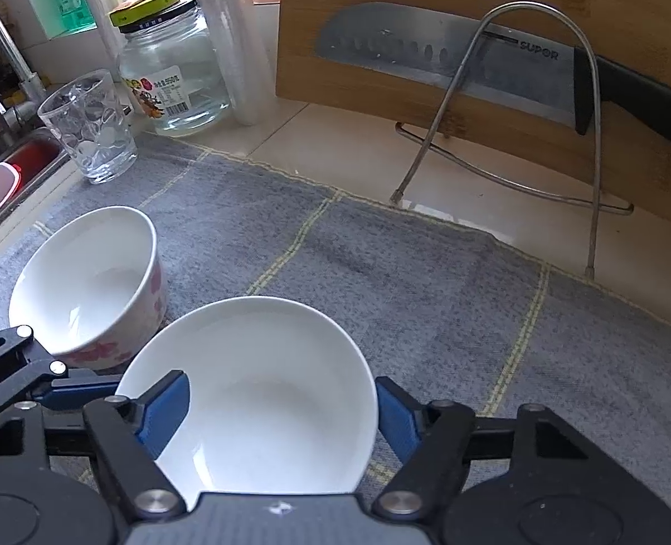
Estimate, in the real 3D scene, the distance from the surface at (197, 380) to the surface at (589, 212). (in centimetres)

About 28.2 centimetres

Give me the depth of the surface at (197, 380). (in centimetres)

About 15.8 centimetres

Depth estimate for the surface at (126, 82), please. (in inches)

About 13.8 inches

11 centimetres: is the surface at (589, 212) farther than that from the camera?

Yes

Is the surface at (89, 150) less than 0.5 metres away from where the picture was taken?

Yes

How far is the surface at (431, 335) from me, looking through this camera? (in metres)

About 0.221 metres

